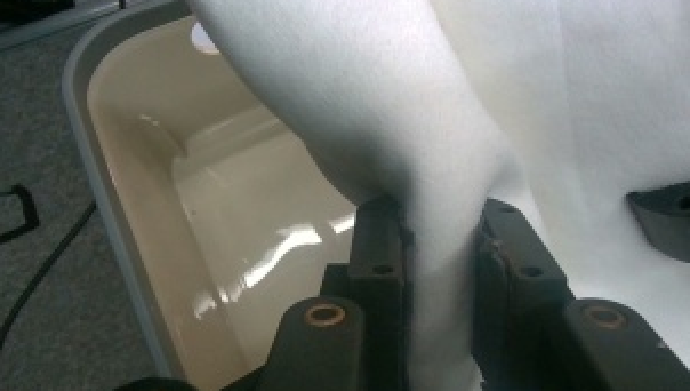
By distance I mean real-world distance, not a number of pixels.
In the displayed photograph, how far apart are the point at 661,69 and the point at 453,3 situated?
0.042 metres

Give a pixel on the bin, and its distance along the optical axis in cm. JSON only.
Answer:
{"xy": [202, 188], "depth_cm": 29.0}

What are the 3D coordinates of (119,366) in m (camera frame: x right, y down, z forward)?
(-0.410, 0.315, 0.927)

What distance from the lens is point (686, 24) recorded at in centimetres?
9.5

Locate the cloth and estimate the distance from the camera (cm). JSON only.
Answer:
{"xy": [613, 74], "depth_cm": 8.9}

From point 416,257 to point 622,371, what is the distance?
0.037m

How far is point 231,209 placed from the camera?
0.929 ft

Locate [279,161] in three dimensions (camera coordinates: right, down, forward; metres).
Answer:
(-0.037, -0.019, 0.294)

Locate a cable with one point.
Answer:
(3, 334)

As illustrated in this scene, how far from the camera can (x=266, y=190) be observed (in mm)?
287

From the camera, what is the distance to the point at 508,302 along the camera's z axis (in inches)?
2.80

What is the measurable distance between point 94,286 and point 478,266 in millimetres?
1055

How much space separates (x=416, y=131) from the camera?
8.5cm

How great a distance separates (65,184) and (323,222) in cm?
100.3

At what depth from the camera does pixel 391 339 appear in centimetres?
7.4

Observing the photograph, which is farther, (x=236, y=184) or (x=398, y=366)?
(x=236, y=184)

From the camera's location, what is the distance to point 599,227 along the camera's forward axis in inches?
3.82

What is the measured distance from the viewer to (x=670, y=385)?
5.1 centimetres

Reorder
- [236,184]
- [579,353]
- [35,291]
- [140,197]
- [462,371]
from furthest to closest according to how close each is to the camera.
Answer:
[35,291] > [236,184] > [140,197] > [462,371] > [579,353]

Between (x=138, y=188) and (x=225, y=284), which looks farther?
(x=225, y=284)
